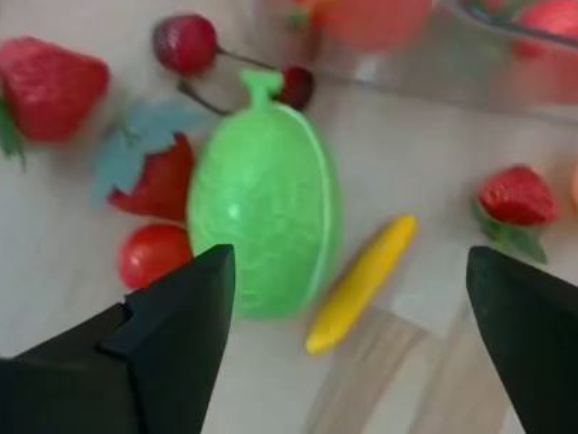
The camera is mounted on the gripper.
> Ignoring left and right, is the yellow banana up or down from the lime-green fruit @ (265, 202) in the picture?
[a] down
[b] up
[a] down
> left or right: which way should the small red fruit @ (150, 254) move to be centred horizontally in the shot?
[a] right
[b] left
[a] right
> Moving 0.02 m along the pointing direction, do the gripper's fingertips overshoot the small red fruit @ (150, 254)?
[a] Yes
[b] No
[b] No
